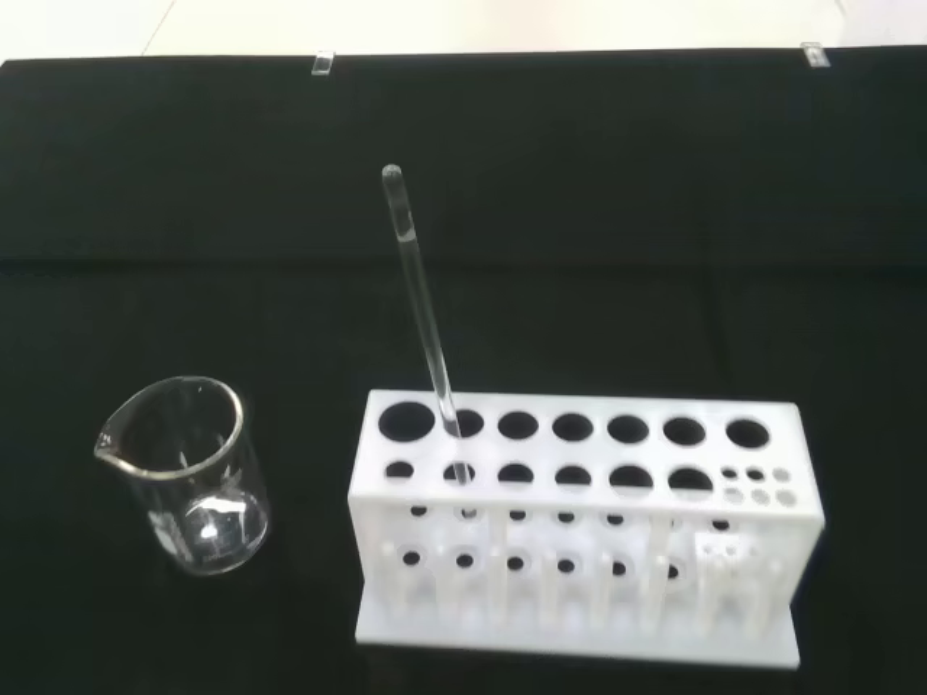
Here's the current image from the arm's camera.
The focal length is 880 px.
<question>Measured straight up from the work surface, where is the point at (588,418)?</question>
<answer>About 0.09 m.</answer>
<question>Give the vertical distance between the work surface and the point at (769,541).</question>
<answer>About 0.07 m.</answer>
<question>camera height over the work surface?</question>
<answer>About 0.45 m.</answer>
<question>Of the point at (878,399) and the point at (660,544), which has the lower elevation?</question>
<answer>The point at (878,399).</answer>
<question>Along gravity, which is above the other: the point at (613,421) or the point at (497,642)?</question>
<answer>The point at (613,421).</answer>
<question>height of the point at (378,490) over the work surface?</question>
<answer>About 0.09 m.</answer>
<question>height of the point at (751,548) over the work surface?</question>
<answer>About 0.06 m.</answer>
